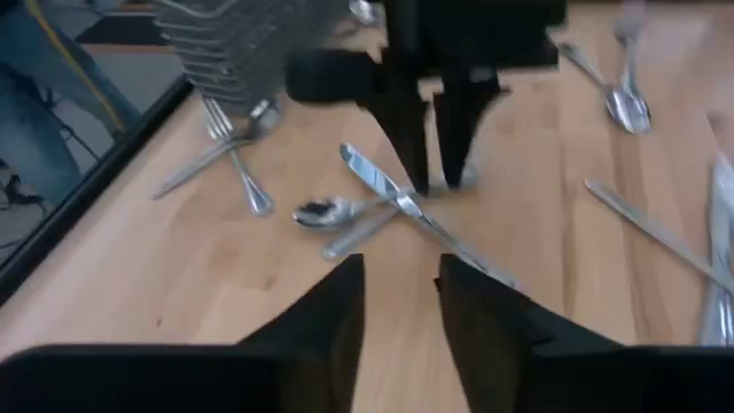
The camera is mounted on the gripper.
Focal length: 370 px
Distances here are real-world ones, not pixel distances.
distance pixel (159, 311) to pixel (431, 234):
25.0 centimeters
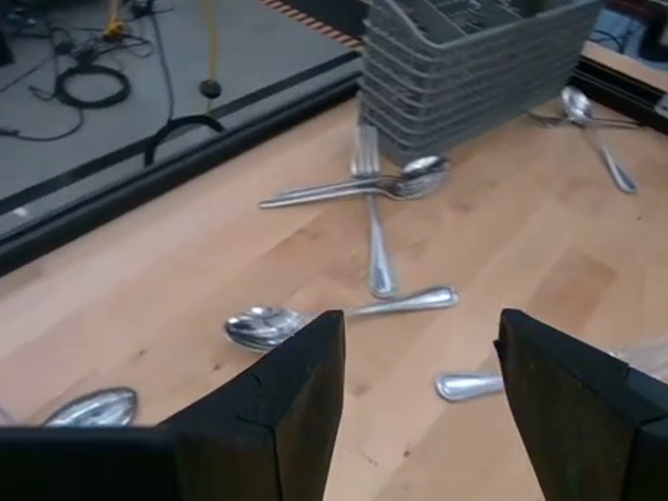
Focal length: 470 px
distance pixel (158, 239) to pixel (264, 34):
256.6 centimeters
